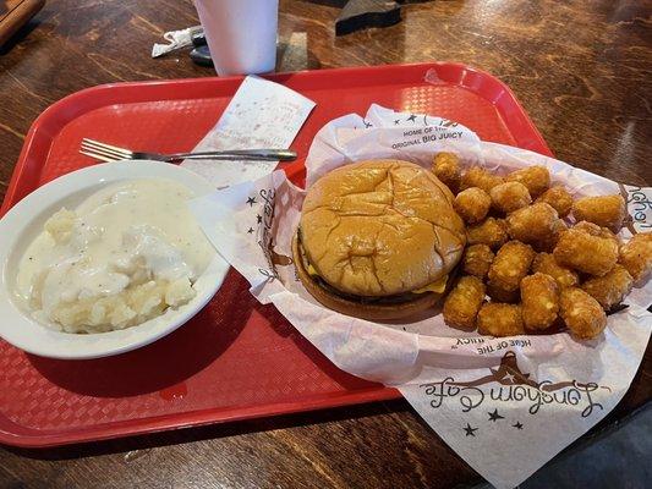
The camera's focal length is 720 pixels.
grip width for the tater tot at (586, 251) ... 3.1 cm.
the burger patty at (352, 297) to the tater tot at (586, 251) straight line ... 16.1 cm.
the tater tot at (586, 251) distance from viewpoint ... 48.3 cm.
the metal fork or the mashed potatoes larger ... The metal fork.
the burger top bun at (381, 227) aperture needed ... 11.5 cm.
